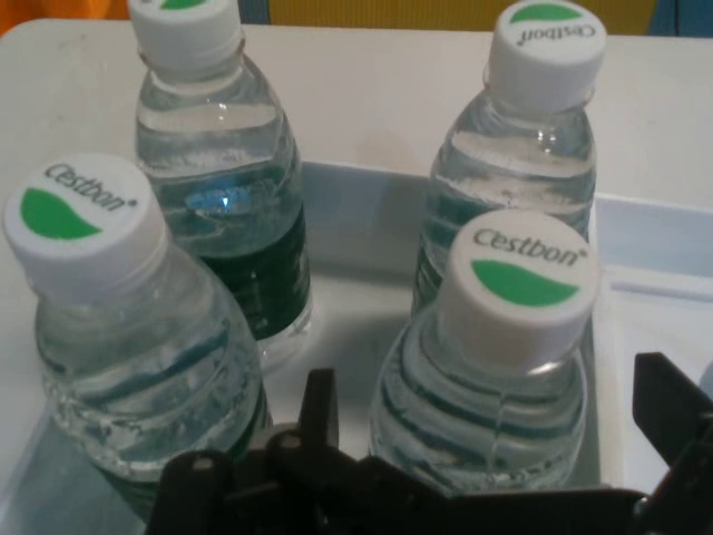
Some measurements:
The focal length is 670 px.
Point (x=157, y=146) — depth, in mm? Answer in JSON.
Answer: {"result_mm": 227}
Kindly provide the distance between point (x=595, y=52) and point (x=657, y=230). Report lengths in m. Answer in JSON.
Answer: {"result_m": 0.15}
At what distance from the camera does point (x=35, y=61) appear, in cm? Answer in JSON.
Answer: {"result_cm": 48}
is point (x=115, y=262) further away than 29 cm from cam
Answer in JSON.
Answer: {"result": false}
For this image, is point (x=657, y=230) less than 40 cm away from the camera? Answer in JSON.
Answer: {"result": true}
